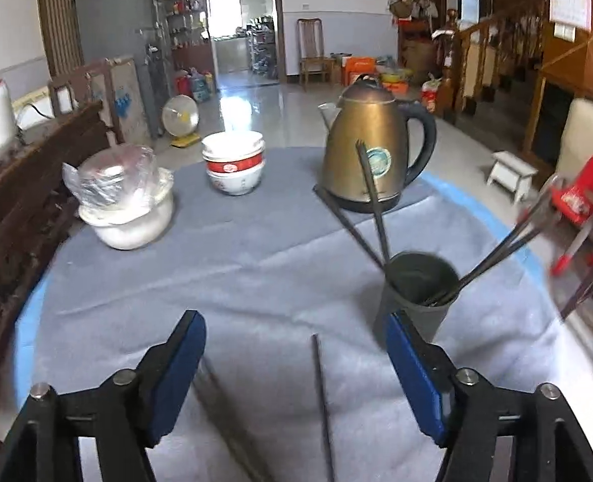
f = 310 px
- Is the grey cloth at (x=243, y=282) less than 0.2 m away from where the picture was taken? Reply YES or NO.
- NO
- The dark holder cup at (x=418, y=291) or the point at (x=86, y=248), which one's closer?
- the dark holder cup at (x=418, y=291)
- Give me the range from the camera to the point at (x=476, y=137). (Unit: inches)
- ~93.1 in
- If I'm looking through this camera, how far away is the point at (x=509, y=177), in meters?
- ~1.583 m
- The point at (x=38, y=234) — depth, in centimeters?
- ~45.8 cm
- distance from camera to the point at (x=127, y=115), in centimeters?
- ~184.5 cm
